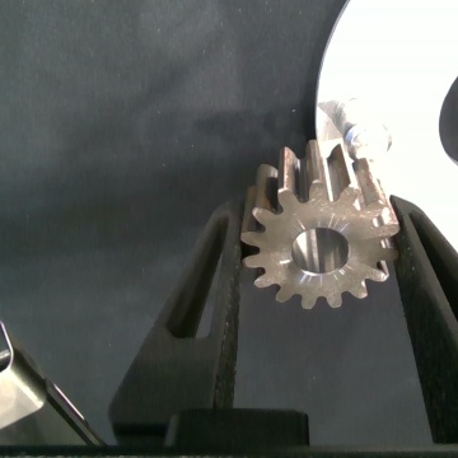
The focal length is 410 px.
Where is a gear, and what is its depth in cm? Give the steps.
Position in the image: (323, 214)
Edge pixels: (243, 219), (396, 232)
Apparent span = sqrt((396 - 243)^2 + (232 - 219)^2) = 154 px
Physical span ≈ 3.9 cm
Depth = focal length * physical span / apparent span = 410 * 3.9 / 154 = 10.4 cm
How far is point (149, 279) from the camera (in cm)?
20.6
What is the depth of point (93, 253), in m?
0.198
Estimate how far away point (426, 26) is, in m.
0.130
